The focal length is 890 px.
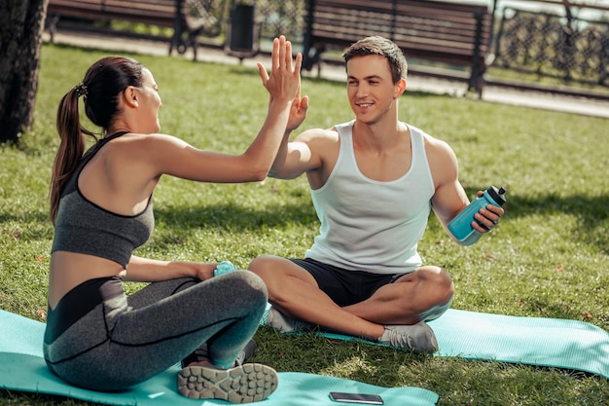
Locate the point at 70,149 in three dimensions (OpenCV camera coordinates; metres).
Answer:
(-0.95, -0.22, 3.62)

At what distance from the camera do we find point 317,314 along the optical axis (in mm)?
4465

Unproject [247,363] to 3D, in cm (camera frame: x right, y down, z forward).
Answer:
(-25, 70, 386)

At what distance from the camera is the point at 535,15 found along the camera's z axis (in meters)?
15.1

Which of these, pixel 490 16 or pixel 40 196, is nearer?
pixel 40 196

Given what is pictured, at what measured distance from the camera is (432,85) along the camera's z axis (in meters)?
15.1

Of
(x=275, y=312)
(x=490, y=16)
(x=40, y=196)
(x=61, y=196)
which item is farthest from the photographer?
(x=490, y=16)

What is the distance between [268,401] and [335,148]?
5.09 feet

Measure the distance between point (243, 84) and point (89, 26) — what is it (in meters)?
4.76

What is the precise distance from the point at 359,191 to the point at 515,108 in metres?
8.84

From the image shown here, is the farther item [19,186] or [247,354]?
[19,186]

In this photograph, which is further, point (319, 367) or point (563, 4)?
point (563, 4)

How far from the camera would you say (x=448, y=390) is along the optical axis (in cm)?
399

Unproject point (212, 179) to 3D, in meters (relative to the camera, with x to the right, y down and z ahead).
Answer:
(-0.37, -0.09, 3.57)

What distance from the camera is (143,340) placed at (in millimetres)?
3377

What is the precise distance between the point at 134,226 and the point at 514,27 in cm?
1298

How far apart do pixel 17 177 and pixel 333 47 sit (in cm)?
865

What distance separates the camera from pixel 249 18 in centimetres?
1532

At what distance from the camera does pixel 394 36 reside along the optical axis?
1459cm

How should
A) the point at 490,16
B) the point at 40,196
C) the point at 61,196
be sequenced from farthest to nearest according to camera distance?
the point at 490,16, the point at 40,196, the point at 61,196

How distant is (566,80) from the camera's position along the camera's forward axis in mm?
15188

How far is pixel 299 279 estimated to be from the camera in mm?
4500

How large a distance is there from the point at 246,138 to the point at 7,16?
9.05ft
